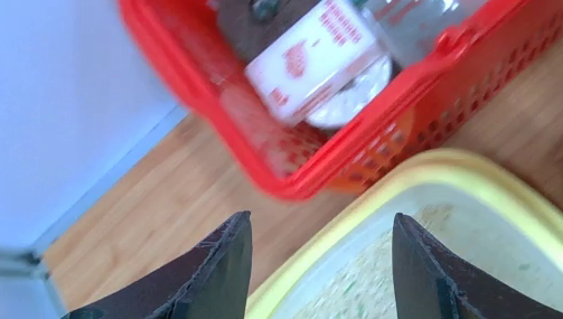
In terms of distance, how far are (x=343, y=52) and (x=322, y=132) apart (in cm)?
8.2

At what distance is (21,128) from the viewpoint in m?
0.56

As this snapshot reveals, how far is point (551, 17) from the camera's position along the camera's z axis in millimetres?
384

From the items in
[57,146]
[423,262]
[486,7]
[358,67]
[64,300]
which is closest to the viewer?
[423,262]

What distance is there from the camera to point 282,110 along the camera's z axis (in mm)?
430

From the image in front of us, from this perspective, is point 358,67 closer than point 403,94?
No

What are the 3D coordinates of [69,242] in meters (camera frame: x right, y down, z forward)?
(-0.285, 0.113, 0.682)

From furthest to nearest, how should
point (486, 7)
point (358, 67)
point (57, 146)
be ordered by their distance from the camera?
point (57, 146)
point (358, 67)
point (486, 7)

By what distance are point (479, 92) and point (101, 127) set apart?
1.477 ft

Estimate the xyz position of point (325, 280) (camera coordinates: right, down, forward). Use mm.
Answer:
(46, 126, 500)

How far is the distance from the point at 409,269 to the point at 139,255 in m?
0.56

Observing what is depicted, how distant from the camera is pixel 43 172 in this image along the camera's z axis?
0.63 m

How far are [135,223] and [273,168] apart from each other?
1.266 ft

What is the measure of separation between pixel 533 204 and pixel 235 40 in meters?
0.32

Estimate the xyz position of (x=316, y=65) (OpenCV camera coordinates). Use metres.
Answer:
(0.031, -0.082, 0.424)

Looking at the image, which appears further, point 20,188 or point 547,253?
point 20,188

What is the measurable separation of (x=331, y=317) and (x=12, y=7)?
42.4cm

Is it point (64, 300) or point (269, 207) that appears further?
point (64, 300)

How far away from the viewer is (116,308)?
0.252 feet

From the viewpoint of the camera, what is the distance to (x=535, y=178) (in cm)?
45.5

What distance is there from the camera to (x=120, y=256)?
64.0 cm

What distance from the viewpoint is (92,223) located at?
26.55 inches

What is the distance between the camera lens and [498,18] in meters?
0.28
